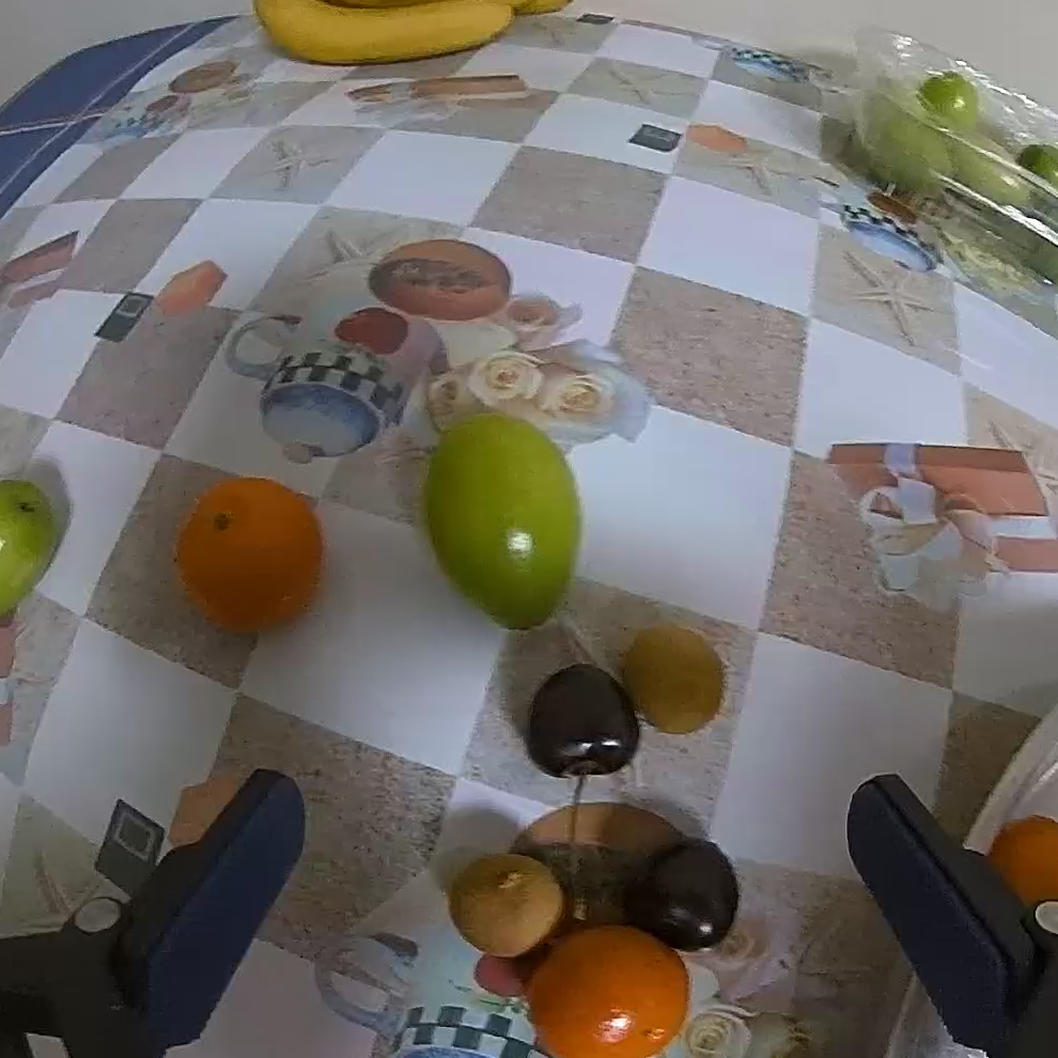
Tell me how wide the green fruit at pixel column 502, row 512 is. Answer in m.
about 0.038 metres
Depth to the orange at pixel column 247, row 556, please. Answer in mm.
about 143 millimetres
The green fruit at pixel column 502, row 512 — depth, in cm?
about 14.8 centimetres
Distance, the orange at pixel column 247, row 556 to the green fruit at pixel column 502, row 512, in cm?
about 6.3 centimetres
